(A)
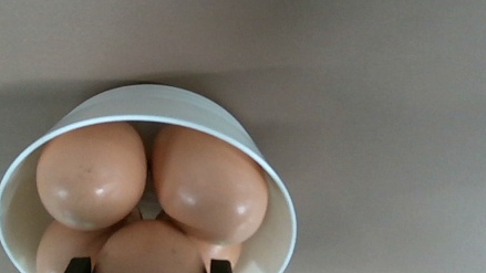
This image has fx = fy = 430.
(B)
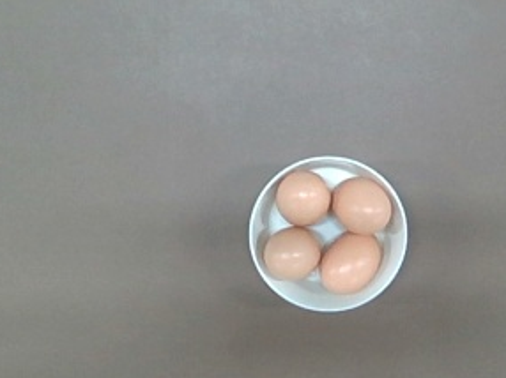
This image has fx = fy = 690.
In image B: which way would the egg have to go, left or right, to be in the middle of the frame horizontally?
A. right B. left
B. left
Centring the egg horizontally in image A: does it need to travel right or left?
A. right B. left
A. right
